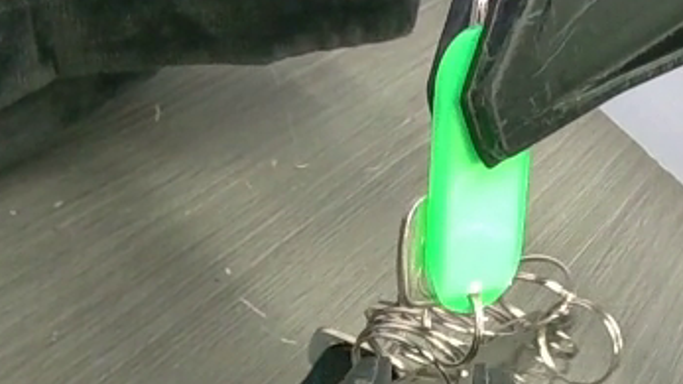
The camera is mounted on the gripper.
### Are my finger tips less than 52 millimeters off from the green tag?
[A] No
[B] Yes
[B] Yes

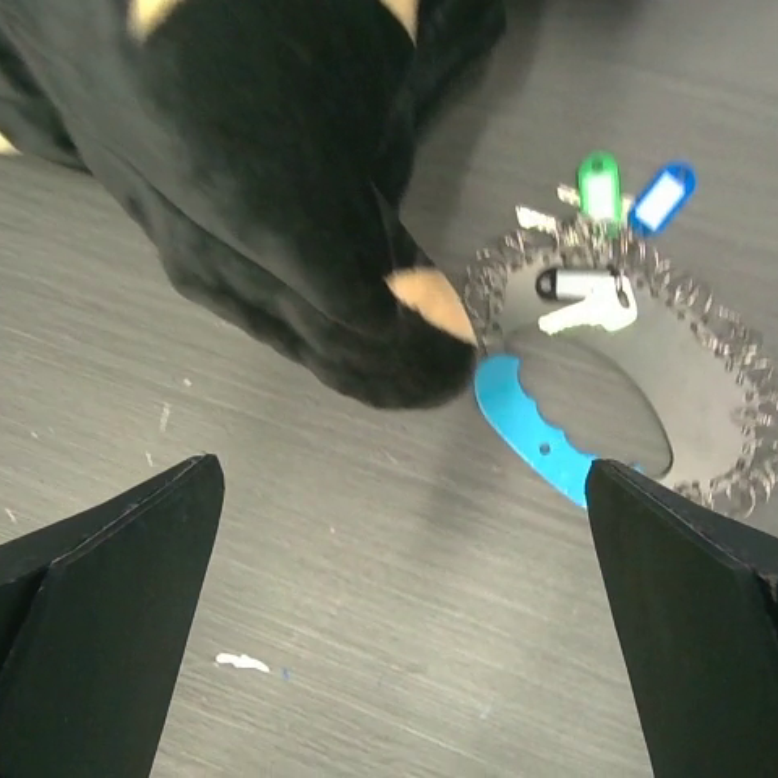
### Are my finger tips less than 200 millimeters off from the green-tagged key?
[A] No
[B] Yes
[A] No

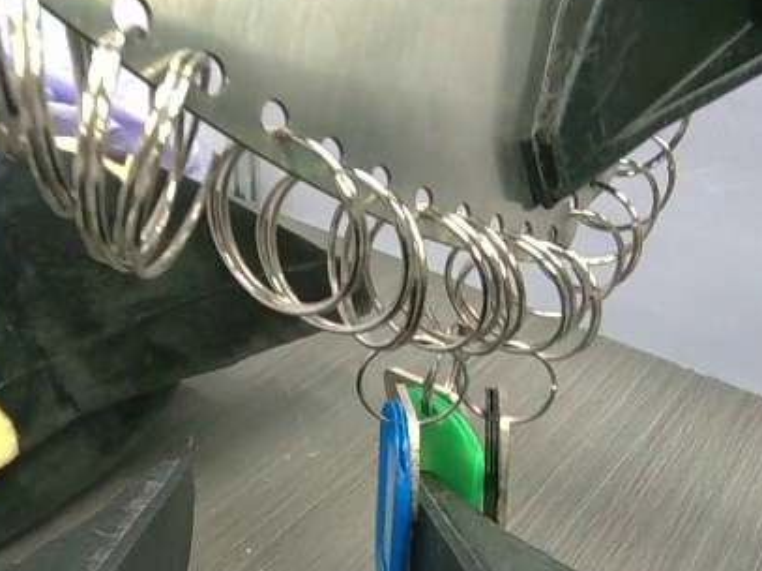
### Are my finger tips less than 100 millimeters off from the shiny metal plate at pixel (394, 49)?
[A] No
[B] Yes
[B] Yes

